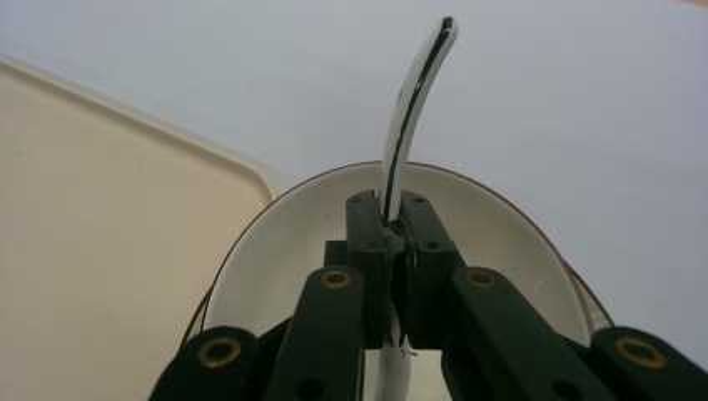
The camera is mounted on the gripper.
### Depth of the spot at pixel 199,107 from the viewer in m? No need to be exact.
0.24 meters.

### What distance is the spot at pixel 573,309 from the camera at in m? No need to be exact.
0.09 meters.

### how far away is the spot at pixel 573,309 from the spot at pixel 393,74
[m] No need to be exact.
0.19 meters.

### Range to the spot at pixel 436,253 in m? No need to be exact.
0.08 meters.

